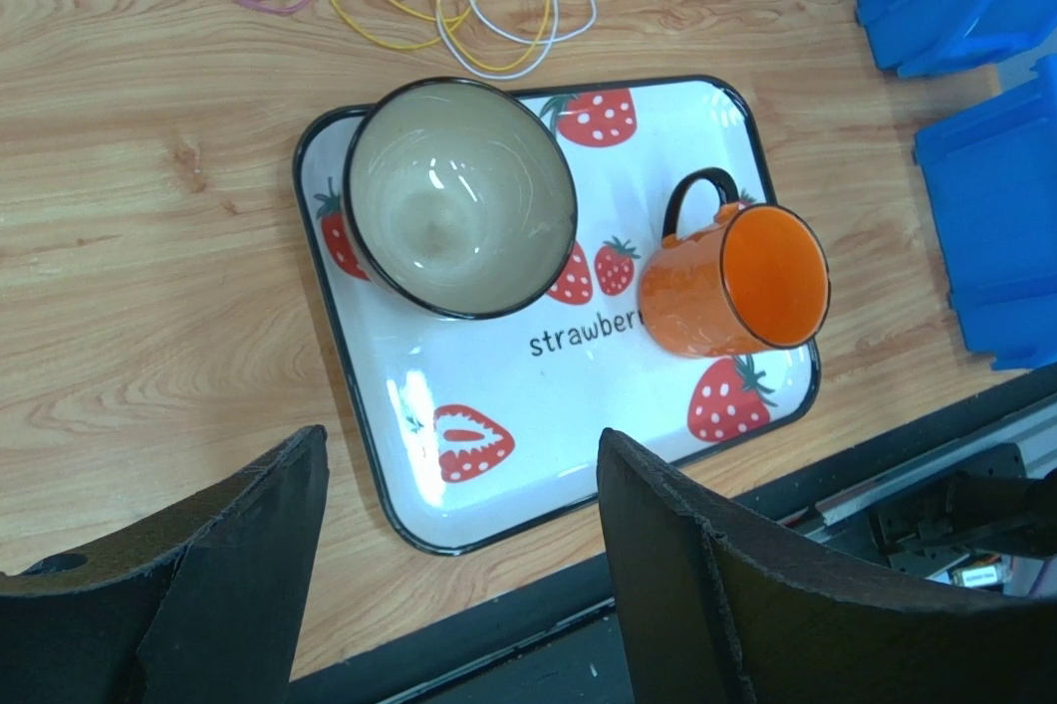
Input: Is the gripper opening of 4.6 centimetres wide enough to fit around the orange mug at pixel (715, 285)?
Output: No
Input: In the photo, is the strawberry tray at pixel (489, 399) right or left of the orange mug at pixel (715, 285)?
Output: left
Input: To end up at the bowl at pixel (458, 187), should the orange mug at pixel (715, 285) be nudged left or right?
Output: left
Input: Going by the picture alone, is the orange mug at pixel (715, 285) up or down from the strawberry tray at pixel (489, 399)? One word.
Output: up
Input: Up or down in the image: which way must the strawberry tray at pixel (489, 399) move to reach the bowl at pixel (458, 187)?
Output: up
